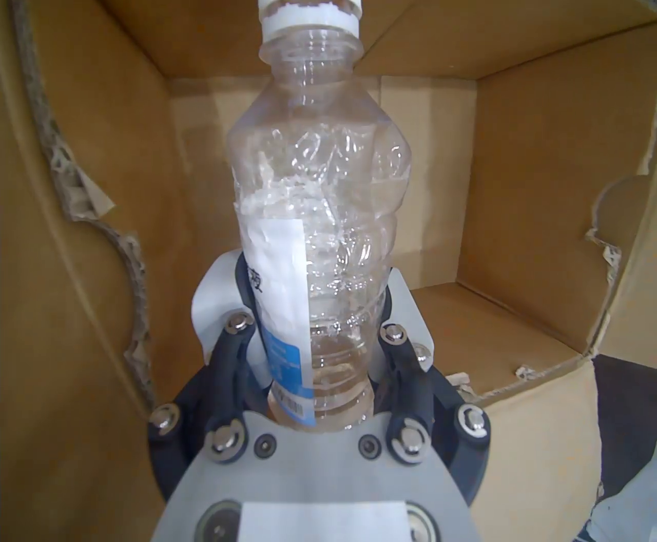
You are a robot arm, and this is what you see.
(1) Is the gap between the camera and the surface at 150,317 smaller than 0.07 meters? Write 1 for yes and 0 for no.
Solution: 0
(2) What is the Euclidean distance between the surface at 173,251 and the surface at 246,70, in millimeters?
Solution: around 146 millimeters
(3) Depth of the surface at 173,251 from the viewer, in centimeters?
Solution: around 15.0 centimeters
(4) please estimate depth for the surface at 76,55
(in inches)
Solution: around 2.9 inches
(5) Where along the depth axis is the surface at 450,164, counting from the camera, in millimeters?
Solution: around 258 millimeters
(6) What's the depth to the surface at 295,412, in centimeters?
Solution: around 10.4 centimeters
